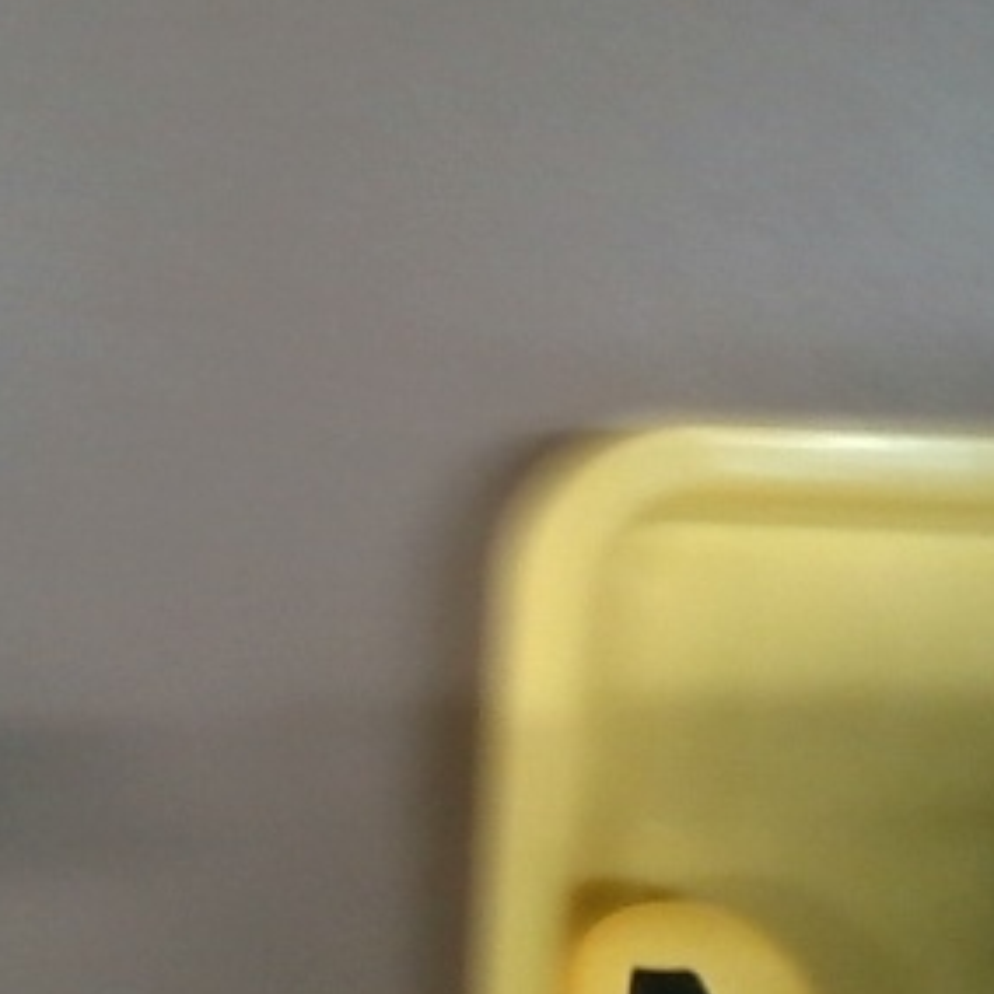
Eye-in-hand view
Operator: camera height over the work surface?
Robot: 30.6 centimetres.
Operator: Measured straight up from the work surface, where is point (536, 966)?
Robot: 1.7 centimetres.
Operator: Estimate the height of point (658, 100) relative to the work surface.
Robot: 0.0 centimetres.
